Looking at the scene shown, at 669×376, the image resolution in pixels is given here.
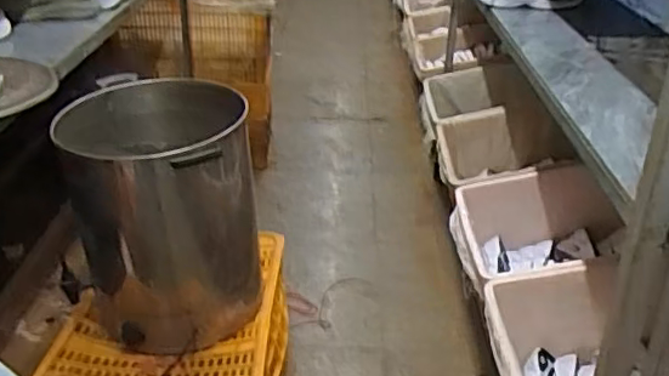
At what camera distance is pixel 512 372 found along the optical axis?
53.24 inches

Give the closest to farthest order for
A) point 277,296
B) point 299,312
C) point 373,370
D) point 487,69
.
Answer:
point 277,296, point 373,370, point 299,312, point 487,69

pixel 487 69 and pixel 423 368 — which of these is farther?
pixel 487 69

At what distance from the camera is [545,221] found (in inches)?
81.66

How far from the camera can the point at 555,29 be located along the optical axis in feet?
6.216

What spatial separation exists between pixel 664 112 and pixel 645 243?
191mm

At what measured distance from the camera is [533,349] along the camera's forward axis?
5.455 feet

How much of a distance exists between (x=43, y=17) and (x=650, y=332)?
64.53 inches

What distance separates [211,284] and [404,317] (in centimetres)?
94.0

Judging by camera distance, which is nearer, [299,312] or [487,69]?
[299,312]

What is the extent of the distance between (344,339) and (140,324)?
813mm

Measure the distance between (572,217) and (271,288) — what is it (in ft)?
2.966

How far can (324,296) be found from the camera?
2.366m

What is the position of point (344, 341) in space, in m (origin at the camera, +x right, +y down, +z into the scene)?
(0.030, 0.482, 2.186)

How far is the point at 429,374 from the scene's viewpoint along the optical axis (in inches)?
84.22

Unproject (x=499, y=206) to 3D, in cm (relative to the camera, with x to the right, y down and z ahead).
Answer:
(49.6, 5.7, 209.3)

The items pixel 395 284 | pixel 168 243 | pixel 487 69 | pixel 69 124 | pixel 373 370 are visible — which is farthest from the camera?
pixel 487 69

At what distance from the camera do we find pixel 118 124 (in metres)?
1.637

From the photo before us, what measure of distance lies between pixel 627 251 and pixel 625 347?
0.554ft

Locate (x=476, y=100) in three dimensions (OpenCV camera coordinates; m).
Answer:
(0.585, -0.362, 2.869)

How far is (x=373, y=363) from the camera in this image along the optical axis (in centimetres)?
208.6

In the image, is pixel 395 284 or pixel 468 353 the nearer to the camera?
pixel 468 353

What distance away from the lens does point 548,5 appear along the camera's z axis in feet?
6.801
